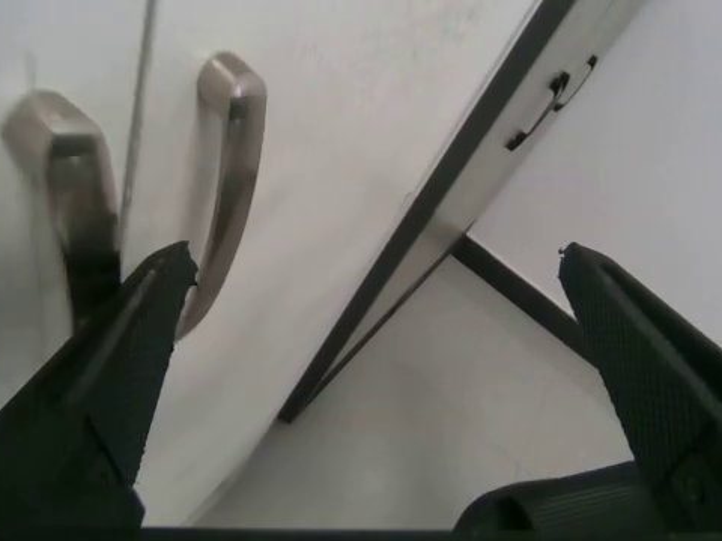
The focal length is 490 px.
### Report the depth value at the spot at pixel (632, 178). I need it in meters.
About 0.904 meters

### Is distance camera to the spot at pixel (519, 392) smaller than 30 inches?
No

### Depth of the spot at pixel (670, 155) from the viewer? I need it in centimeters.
About 86.3 centimeters

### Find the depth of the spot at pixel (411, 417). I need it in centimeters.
About 87.9 centimeters

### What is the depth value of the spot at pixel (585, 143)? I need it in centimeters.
About 91.7 centimeters

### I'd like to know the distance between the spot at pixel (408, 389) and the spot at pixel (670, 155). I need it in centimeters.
About 61.1 centimeters

